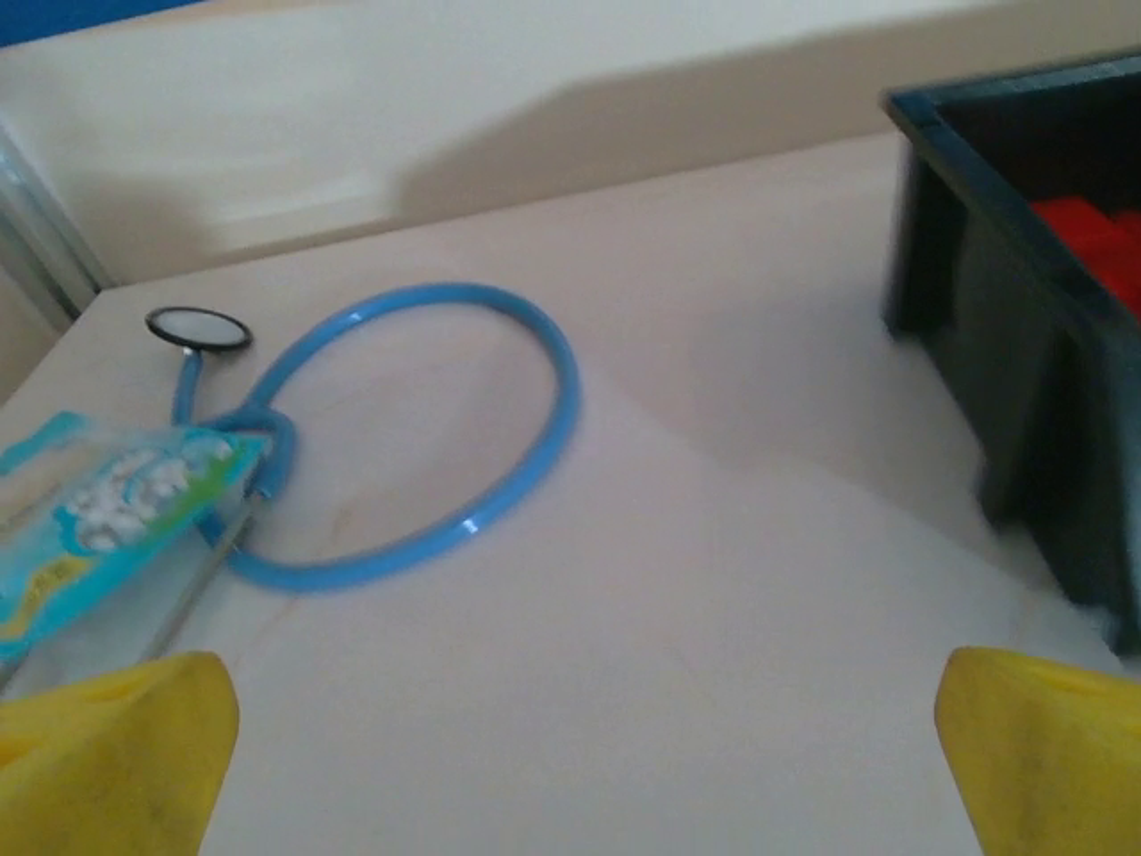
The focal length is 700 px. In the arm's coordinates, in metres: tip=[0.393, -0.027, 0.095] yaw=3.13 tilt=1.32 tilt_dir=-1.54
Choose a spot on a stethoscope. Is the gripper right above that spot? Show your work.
Stethoscope: pixel (200, 330)
Spot straight below the gripper: below the image
Gap right in the image ≈ -0.195 m
Gap up in the image ≈ 0.239 m
Image right, in the arm's axes = (cos(yaw), sin(yaw)) = (cos(3.13), sin(3.13)) = (-1.000, 0.012)
Image up, in the arm's axes = (-sin(yaw), cos(yaw)) = (-0.012, -1.000)
Move = gap right × image right + gap up × image up = -0.195 × (-1.000, 0.012) + 0.239 × (-0.012, -1.000) = (0.192, -0.241) m
Target = tip + move = (0.393, -0.027) + (0.192, -0.241) = (0.585, -0.268) m
Distance to move = √(0.192² + (-0.241)²) = 0.308 m
Lined up (within 0.02 m)? 0.308 ≥ 0.02, so no
